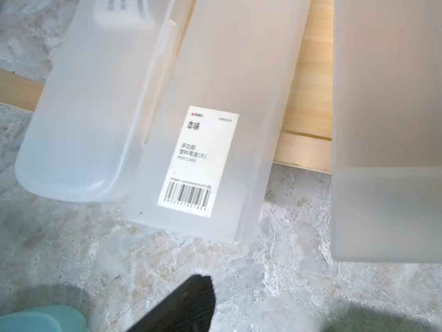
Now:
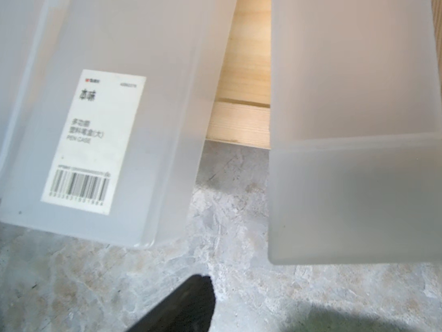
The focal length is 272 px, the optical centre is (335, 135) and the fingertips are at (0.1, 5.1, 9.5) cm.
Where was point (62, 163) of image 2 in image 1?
[173, 176]
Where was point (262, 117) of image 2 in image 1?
[316, 146]
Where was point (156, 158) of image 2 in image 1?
[246, 176]
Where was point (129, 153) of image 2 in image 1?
[226, 171]
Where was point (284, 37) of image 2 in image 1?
[341, 88]
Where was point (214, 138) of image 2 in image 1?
[279, 162]
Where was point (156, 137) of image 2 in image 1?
[245, 160]
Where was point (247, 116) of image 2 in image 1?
[305, 145]
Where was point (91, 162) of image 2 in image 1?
[196, 177]
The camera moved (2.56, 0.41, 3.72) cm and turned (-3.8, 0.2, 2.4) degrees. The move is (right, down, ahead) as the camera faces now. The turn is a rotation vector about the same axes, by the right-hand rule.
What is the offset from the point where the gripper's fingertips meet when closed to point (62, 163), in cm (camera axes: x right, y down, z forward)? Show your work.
Same point in image 1: (173, 176)
Lens distortion: small
Corrected for the turn = (173, 176) rotated by (3.8, -0.2, -2.4) degrees = (175, 164)
Shift in x = 175 - 62 = 113 px
Pixels from centre = 175 - 335 = -160 px
Depth = (focal length × move right - pixels from centre × move ahead) / shift = (272 × 2.56 - (-160) × 3.72) / 113 = (696.32 - (-595.2)) / 113 = 1291.52 / 113 = 11.4 cm
Right of the camera = (x - centre x) × depth / focal length = (62 - 335) × 11.4 / 272 = -11.4 cm
Down from the camera = (y - centre y) × depth / focal length = (163 - 135) × 11.4 / 272 = 1.2 cm
Offset = (right, down, depth) - fingertips = (-11.4, 1.2, 11.4) - (0.1, 5.1, 9.5) = (-11.5, -3.9, 1.9) cm
Would closing now pinch that exact spot? no
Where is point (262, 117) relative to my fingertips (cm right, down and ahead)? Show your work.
Same point in image 1: (316, 146)
Lens distortion: small
Corrected for the turn = (316, 146) rotated by (3.8, -0.2, -2.4) degrees = (315, 129)
Shift in x = 315 - 262 = 53 px
Pixels from centre = 315 - 335 = -20 px
Depth = (focal length × move right - pixels from centre × move ahead) / shift = (272 × 2.56 - (-20) × 3.72) / 53 = (696.32 - (-74.4)) / 53 = 770.72 / 53 = 14.5 cm
Right of the camera ≈ -3.9 cm
Down from the camera ≈ -0.8 cm
Offset = (right, down, depth) - fingertips = (-3.9, -0.8, 14.5) - (0.1, 5.1, 9.5) = (-4.0, -5.9, 5.0) cm
Would closing now pinch that exact spot? no
